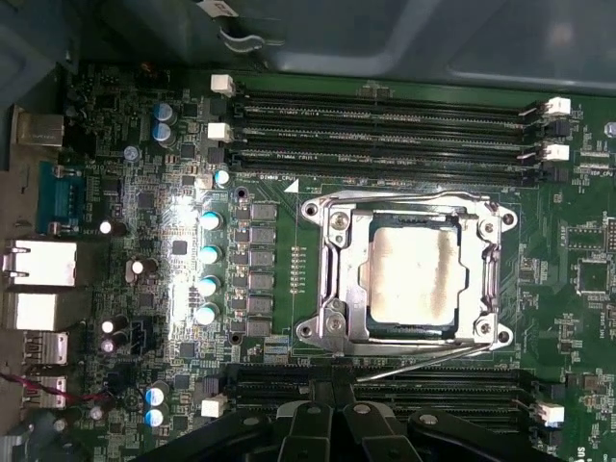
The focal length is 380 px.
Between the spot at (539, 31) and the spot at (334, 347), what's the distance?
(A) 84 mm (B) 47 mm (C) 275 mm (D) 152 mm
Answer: D
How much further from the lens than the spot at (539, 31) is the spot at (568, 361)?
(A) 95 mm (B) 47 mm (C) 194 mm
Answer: B
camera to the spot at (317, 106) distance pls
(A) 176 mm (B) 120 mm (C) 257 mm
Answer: A
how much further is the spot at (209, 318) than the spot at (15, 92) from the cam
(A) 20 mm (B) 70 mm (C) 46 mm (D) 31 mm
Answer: C
